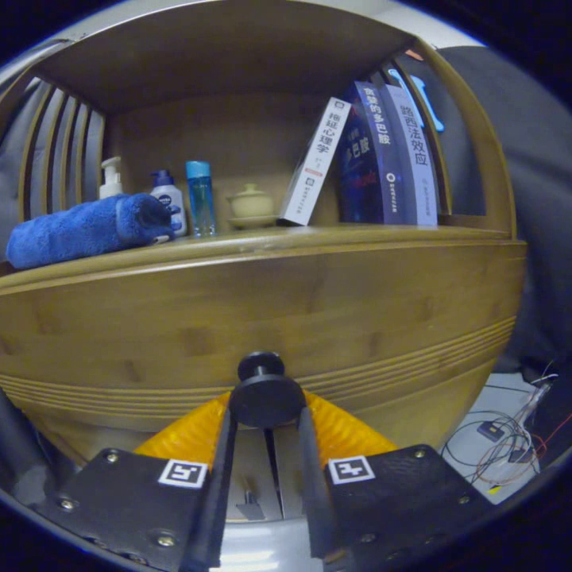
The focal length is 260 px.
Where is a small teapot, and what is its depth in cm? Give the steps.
Position in the image: (251, 203)
Edges: (231, 209), (273, 202)
Span in the image = √((273 − 231)² + (209 − 202)²) = 43 px
Real span ≈ 6.5 cm
Depth = focal length × real span ÷ span in the image = 260 × 6.5 ÷ 43 = 39.3 cm
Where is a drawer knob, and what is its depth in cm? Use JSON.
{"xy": [265, 394], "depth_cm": 11.7}
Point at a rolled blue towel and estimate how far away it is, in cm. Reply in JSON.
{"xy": [86, 228], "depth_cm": 17.5}
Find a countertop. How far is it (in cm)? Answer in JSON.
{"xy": [356, 235], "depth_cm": 14.4}
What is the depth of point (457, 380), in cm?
18.5
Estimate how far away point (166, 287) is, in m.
0.129
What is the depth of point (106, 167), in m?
0.329
